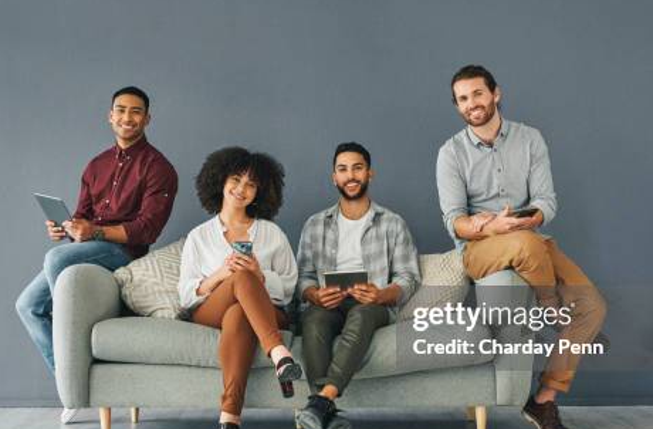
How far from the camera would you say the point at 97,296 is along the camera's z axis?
3542 mm

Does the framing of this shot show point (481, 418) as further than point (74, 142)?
No

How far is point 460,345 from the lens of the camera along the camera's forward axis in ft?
11.2

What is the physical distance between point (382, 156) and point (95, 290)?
5.08ft

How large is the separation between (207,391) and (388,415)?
100 centimetres

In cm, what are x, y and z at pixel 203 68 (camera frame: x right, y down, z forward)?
(-58, -69, 447)

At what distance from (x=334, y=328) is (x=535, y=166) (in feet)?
3.52

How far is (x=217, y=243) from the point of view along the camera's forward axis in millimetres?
3661

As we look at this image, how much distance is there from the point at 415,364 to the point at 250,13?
77.0 inches

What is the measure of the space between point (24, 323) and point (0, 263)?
21.2 inches

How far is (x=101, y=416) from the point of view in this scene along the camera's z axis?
348 cm

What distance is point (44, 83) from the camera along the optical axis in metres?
4.44

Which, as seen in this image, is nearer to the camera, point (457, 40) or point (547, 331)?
point (547, 331)

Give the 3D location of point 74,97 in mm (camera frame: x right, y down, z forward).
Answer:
(-1186, -551, 4443)

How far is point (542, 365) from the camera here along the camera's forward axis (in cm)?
375

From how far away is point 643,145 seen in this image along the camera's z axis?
443 centimetres

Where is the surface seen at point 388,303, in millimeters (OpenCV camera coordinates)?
(239, 343, 3649)

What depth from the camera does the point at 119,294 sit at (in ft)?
12.2

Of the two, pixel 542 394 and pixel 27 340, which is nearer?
pixel 542 394

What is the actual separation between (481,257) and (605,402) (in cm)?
122

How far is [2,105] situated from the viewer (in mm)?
4431
